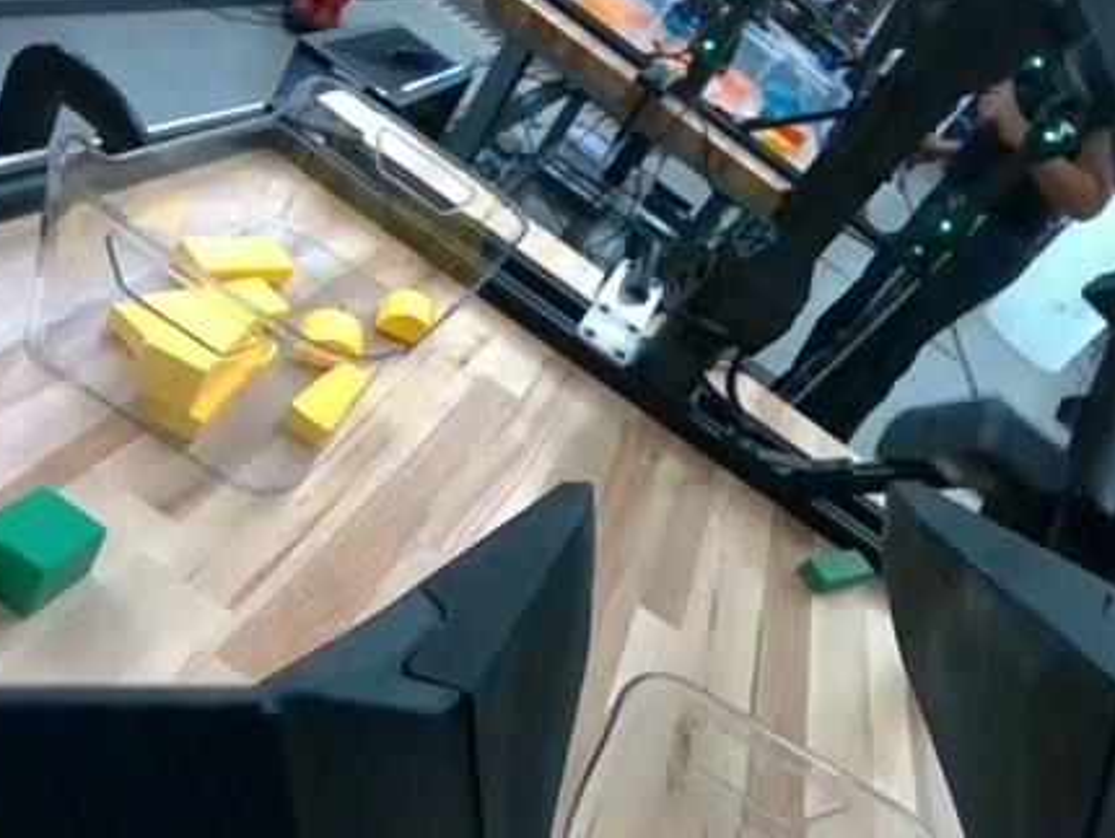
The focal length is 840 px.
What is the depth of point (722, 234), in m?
0.64
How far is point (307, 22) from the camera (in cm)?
290.0
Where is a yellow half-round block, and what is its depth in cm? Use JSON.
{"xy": [317, 411], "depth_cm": 44.3}
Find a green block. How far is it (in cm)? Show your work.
Pixel: (35, 543)
Opposite edges: (6, 508), (68, 585)
Span in pixels = sqrt((68 - 6)^2 + (585 - 508)^2) = 99 px
Actual span ≈ 3.5 cm
Depth = focal length * actual span / span in pixels = 840 * 3.5 / 99 = 29.7 cm
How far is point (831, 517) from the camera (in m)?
0.70
